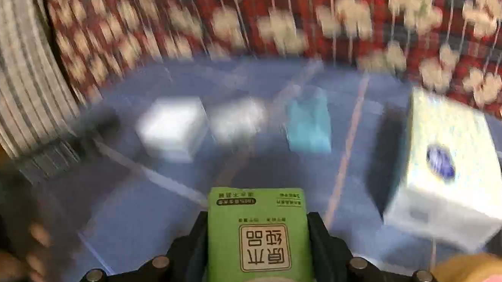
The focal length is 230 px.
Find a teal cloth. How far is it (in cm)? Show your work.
Location: (310, 124)
Opposite edges: (287, 120), (330, 120)
Apparent size = 330 - 287 = 43 px
Real size ≈ 4.2 cm
Depth = focal length * real size / apparent size = 230 * 4.2 / 43 = 22.5 cm
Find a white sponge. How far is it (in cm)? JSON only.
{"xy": [172, 132], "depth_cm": 20.3}
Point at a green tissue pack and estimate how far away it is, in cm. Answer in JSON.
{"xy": [259, 249], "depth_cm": 9.5}
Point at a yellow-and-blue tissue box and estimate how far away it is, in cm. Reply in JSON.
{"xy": [448, 169], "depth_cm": 11.3}
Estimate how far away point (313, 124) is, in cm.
21.7
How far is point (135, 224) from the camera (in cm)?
16.9
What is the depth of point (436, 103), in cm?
16.1
